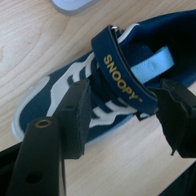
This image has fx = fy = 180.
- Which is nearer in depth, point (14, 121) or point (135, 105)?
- point (135, 105)
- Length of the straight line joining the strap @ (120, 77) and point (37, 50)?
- 0.120 m
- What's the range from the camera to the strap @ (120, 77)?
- 0.148 m
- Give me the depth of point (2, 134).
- 0.208 m
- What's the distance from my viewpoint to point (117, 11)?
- 0.231 m
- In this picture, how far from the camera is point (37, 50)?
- 0.217 m
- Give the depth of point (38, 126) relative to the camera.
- 0.076 m
